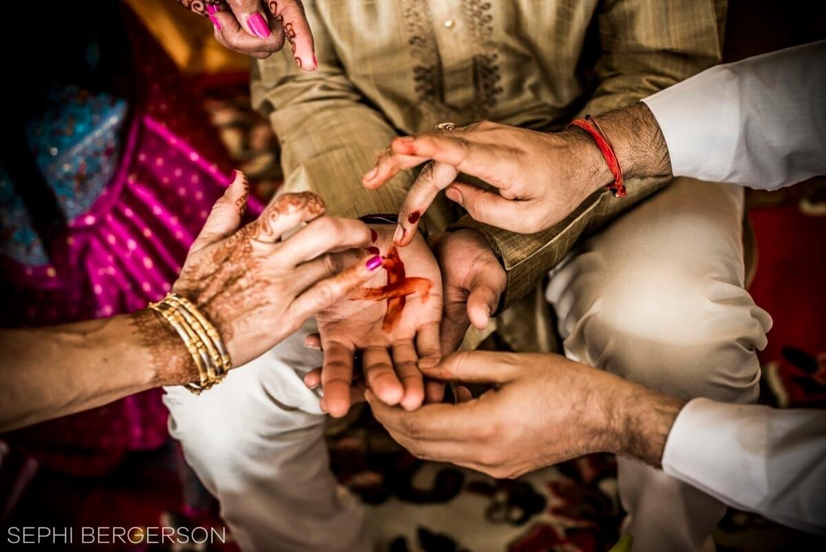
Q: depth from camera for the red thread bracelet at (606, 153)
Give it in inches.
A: ~22.4 inches
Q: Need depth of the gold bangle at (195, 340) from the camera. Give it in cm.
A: ~50.8 centimeters
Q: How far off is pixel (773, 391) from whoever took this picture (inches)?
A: ~30.4 inches
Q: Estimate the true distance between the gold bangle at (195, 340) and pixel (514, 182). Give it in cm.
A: ~21.2 centimeters
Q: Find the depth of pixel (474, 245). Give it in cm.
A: ~60.7 centimeters
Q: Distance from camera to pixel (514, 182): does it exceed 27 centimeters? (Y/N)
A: Y
